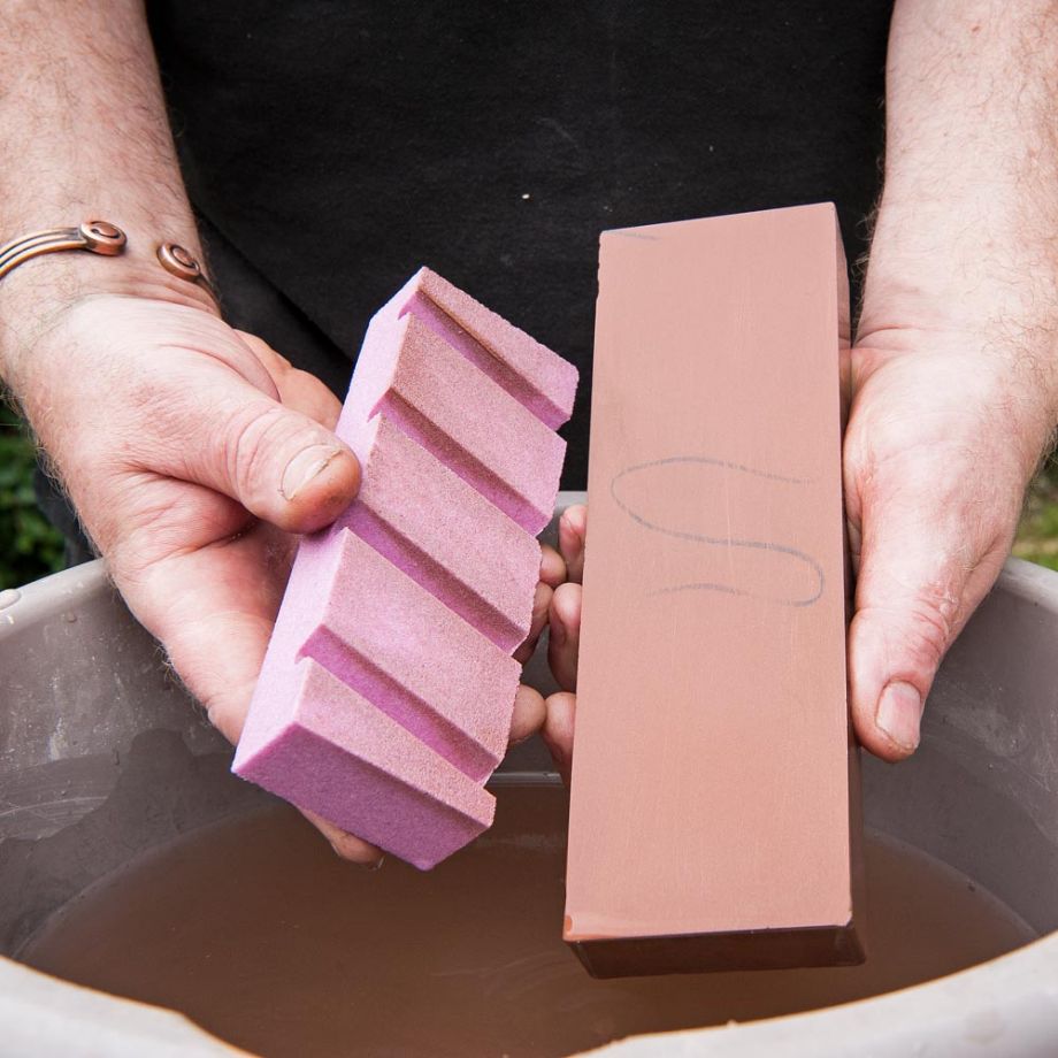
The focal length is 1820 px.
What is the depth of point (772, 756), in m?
0.453
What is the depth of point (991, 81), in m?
0.605
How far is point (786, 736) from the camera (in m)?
0.455
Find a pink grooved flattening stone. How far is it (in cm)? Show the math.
Position in the image: (357, 765)
Edge pixels: (255, 700), (472, 838)
Span in pixels = √((472 − 255)² + (838 − 700)²) = 257 px
Actual span ≈ 6.3 cm
Distance from the camera = focal length × actual span ÷ span in pixels = 1820 × 6.3 ÷ 257 = 44.6 cm
